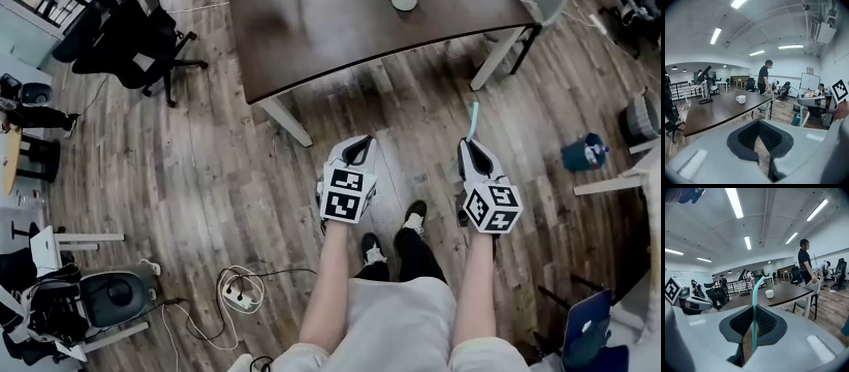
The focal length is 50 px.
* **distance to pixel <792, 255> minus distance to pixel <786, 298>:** 3.63 metres
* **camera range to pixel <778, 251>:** 4.20 metres
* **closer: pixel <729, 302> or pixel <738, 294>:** Pixel <729, 302>
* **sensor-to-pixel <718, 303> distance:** 1.30 metres
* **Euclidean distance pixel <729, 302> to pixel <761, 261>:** 4.11 metres
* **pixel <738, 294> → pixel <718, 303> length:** 0.81 metres
